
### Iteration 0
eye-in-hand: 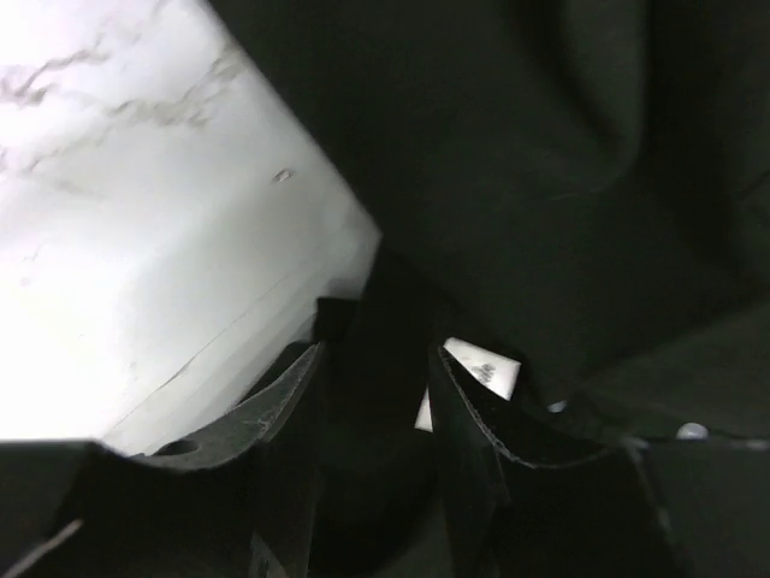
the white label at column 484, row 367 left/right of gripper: right

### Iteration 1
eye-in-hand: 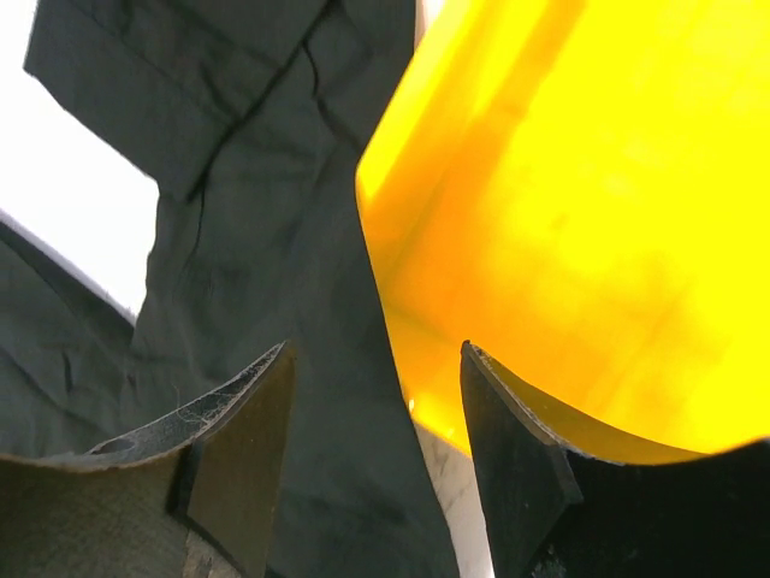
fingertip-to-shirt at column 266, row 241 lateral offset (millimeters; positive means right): -58
